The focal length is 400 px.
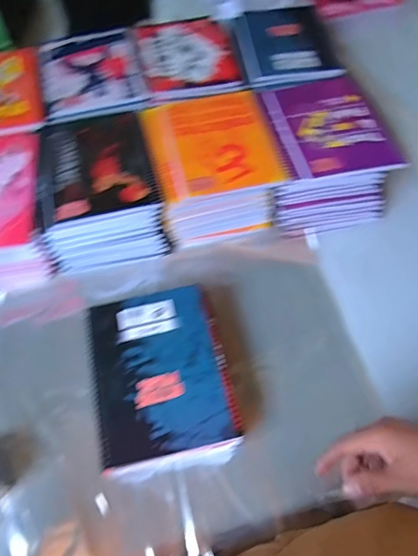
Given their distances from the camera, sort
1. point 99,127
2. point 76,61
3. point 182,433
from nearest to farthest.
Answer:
point 182,433 → point 99,127 → point 76,61

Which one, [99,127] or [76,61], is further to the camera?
[76,61]

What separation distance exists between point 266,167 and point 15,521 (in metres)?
0.536

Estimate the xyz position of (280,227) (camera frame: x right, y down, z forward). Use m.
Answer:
(0.109, -0.078, 0.615)

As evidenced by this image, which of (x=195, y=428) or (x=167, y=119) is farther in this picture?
(x=167, y=119)

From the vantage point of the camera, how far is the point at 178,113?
2.021 ft

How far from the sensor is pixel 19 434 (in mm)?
492

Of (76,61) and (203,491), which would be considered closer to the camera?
(203,491)

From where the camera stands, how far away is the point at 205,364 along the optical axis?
0.473 metres

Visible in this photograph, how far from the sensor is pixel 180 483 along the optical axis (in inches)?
18.18

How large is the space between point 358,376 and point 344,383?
2.2cm

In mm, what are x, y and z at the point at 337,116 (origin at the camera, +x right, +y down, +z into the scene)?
(194, -244, 606)

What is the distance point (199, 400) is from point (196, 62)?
0.550 meters

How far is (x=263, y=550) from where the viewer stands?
1.287ft

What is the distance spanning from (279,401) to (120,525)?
243 mm

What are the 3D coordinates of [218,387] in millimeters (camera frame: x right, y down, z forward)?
(11, 127, 459)

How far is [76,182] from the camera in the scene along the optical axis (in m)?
0.547

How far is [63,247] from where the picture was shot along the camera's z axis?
0.555 metres

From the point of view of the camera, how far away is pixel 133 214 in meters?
0.547

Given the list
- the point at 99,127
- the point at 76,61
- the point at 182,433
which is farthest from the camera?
the point at 76,61

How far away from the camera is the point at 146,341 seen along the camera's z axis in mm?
489

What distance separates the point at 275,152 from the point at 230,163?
77 millimetres

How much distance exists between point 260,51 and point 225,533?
0.725m
